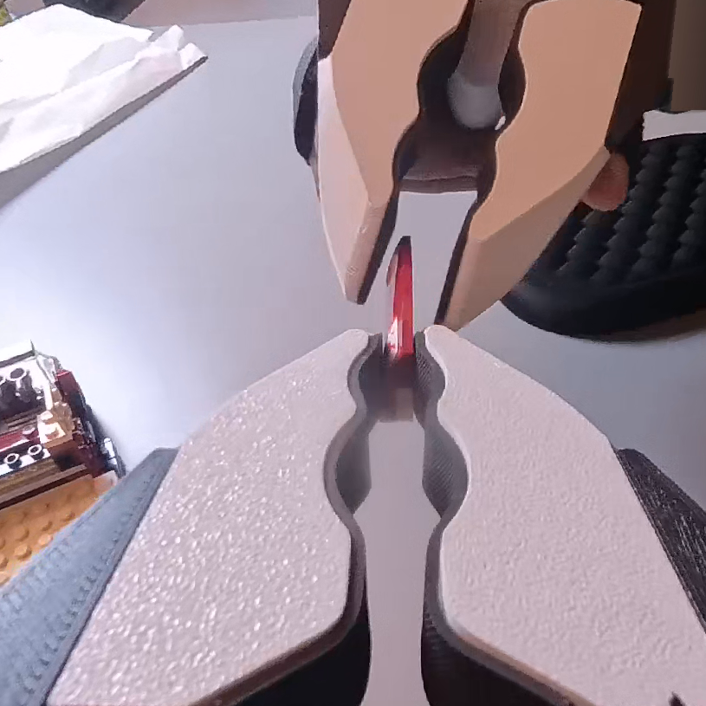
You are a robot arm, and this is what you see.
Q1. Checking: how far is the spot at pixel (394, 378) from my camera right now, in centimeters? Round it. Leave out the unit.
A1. 14

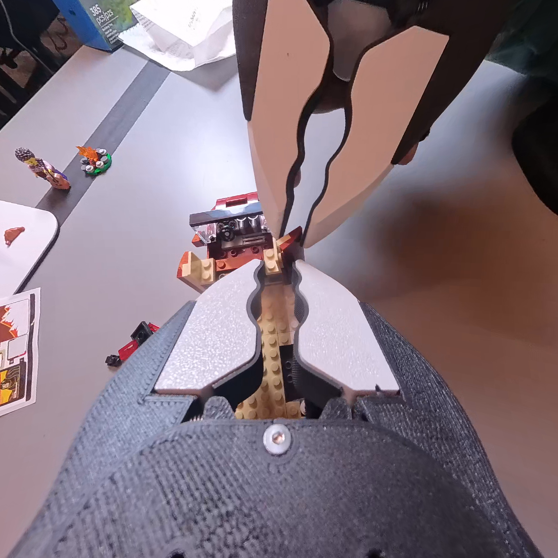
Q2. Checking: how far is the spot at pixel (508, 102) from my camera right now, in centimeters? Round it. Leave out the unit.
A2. 22

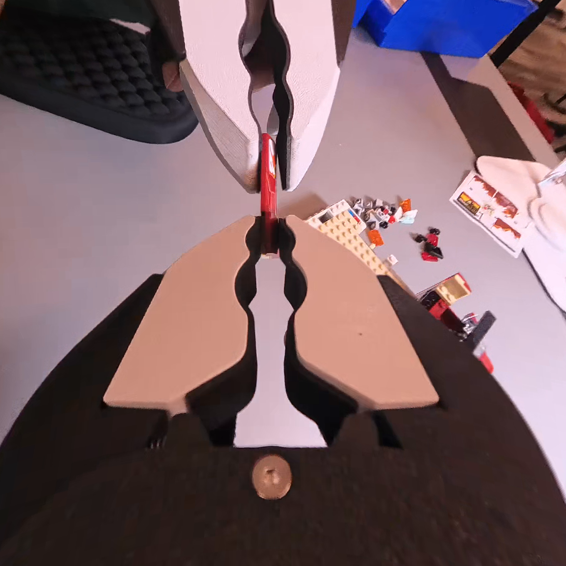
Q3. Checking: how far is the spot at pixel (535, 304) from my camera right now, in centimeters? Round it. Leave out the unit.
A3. 37

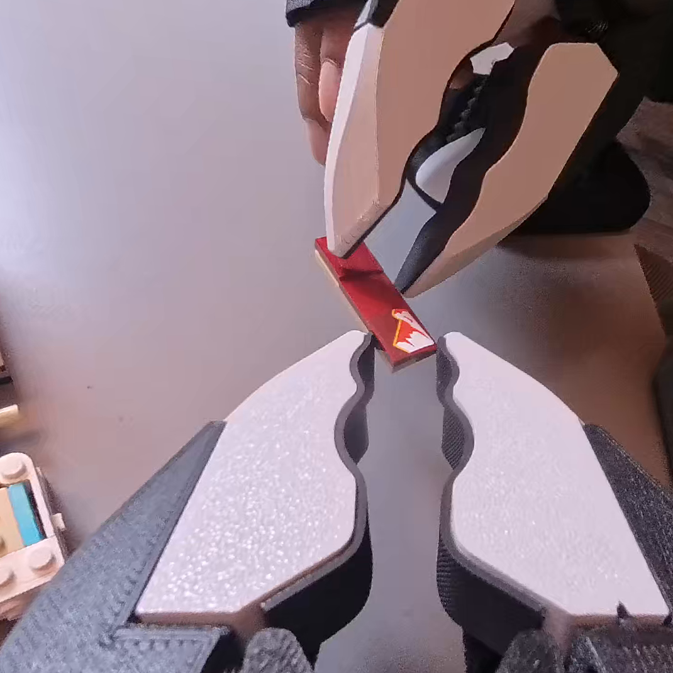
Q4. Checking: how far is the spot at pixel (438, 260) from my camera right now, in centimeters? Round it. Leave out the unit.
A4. 15

